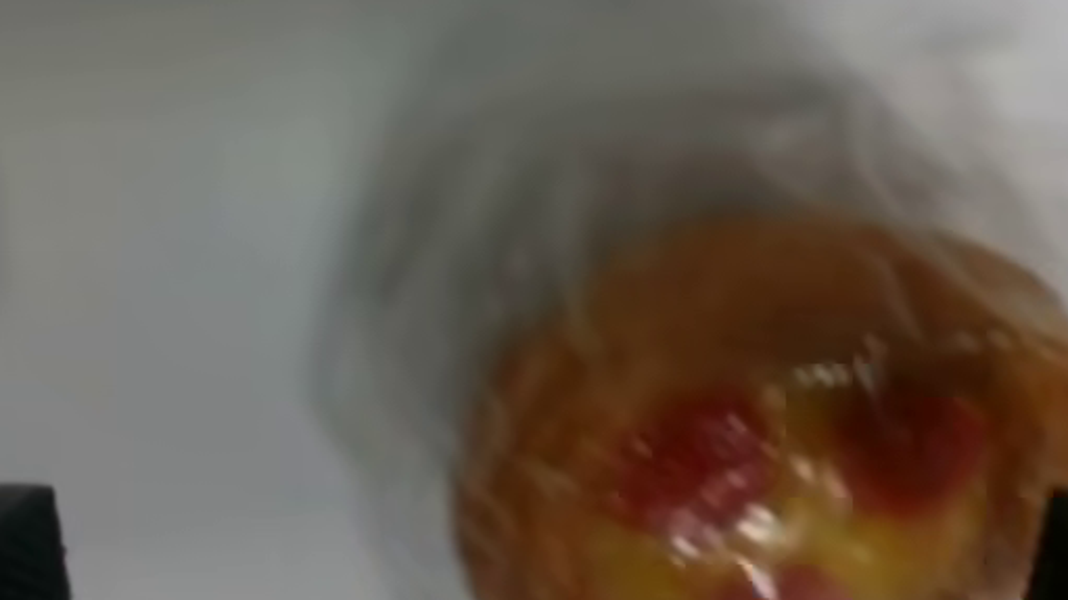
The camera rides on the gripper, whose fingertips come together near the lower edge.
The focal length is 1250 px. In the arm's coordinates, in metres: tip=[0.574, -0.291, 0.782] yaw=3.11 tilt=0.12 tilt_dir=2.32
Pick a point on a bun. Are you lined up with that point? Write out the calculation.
Bun: at (782, 463)
Where the gripper would land: (544, 495)
Gap right in the image ≈ 0.024 m
Gap up in the image ≈ 0.005 m
Image right, in the arm's axes = (cos(yaw), sin(yaw)) = (cos(3.11), sin(3.11)) = (-1.000, 0.032)
Image up, in the arm's axes = (-sin(yaw), cos(yaw)) = (-0.032, -1.000)
Move = gap right * image right + gap up * image up = 0.024 * (-1.000, 0.032) + 0.005 * (-0.032, -1.000) = (-0.024, -0.004) m
Goal = tip + move = (0.574, -0.291) + (-0.024, -0.004) = (0.550, -0.295) m
Length of the move = sqrt((-0.024)^2 + (-0.004)^2) = 0.024 m
Lined up (within 0.02 m)? 0.024 >= 0.02, so no
